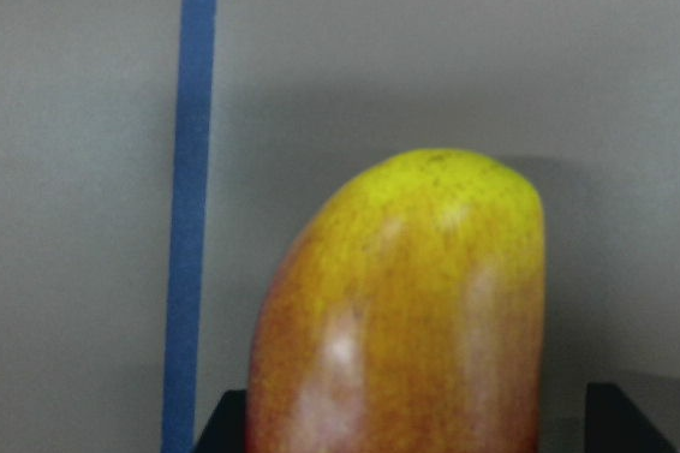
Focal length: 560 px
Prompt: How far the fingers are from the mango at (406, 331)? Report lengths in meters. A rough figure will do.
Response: 0.07 m

